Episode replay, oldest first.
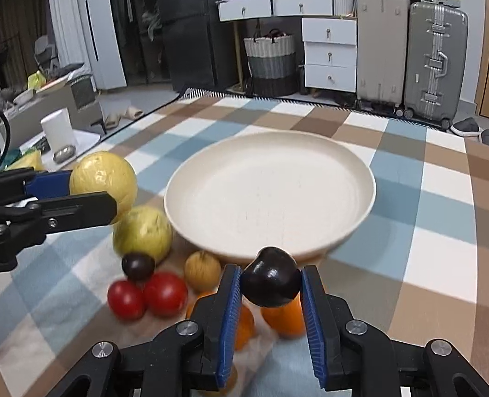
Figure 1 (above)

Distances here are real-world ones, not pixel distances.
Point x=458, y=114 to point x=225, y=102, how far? 2252 millimeters
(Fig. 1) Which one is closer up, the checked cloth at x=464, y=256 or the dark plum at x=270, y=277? The dark plum
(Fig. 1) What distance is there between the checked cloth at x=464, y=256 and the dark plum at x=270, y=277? 201 millimeters
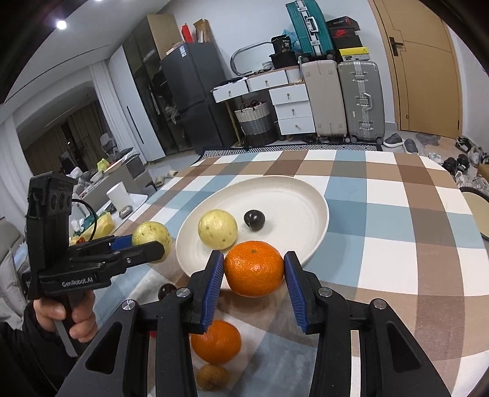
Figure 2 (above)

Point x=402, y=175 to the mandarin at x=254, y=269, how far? 319 millimeters
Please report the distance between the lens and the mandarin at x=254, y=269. 113 millimeters
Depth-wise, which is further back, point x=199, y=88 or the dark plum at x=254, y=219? Point x=199, y=88
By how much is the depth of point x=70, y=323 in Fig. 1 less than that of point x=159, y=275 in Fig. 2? 47 millimeters
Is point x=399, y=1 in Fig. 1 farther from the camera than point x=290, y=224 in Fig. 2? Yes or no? Yes
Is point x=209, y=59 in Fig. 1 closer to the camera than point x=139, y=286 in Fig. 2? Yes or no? No
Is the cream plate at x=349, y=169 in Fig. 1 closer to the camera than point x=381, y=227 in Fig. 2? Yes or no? No
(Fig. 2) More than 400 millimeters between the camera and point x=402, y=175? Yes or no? No
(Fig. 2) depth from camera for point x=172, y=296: 73 millimeters
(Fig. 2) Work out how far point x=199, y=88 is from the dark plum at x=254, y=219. 2121 millimeters
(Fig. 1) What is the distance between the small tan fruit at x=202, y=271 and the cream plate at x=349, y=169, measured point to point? 193 millimeters
